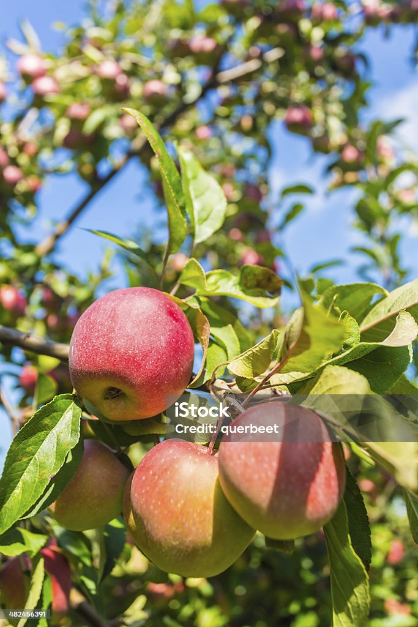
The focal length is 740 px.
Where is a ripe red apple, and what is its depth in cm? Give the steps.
Position in the image: (282, 471)
Endpoints: (257, 406), (306, 534)
Size in the image = sqrt((306 - 257)**2 + (534 - 406)**2) = 137 px
True size ~ 6.5 cm
Distance from the camera = focal length * true size / size in the image = 740 * 6.5 / 137 = 35.1 cm
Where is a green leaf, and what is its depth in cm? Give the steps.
Position in the image: (167, 183)
Endpoints: (141, 112), (181, 244)
Size in the image = sqrt((181 - 141)**2 + (244 - 112)**2) = 138 px
True size ~ 9.3 cm
Distance from the camera = focal length * true size / size in the image = 740 * 9.3 / 138 = 49.9 cm
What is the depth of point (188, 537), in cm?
36.4
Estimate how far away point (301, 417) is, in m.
0.35
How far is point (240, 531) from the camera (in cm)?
37.3
